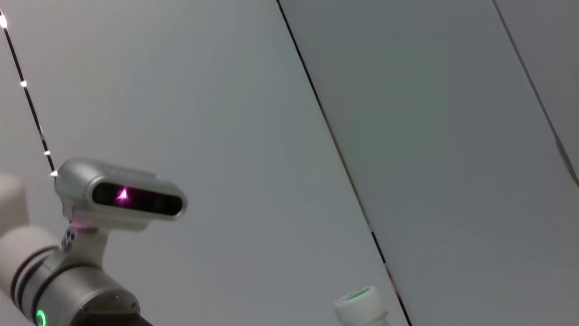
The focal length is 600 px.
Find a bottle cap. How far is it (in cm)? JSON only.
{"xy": [359, 307], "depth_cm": 40.1}
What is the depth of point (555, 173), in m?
0.657
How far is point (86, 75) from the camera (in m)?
0.885
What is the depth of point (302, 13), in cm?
98.0
